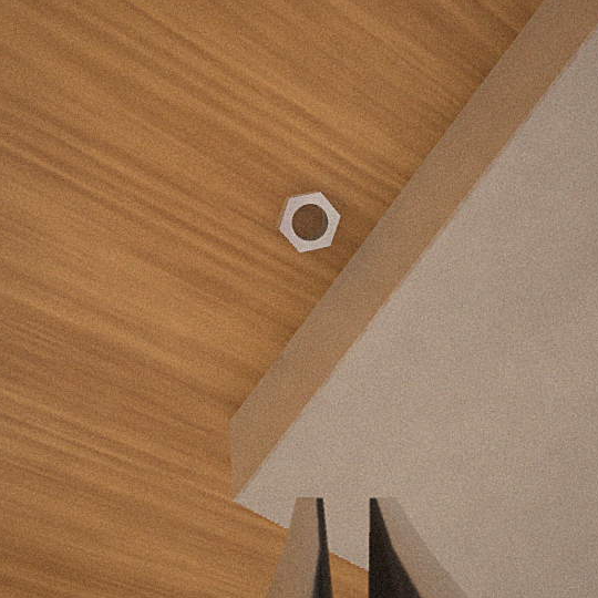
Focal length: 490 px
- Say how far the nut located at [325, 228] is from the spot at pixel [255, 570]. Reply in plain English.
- Somewhere around 15.3 centimeters.
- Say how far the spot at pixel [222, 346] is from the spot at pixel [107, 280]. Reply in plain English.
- Somewhere around 4.8 centimeters.
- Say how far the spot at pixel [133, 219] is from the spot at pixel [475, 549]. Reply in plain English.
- Somewhere around 16.4 centimeters.
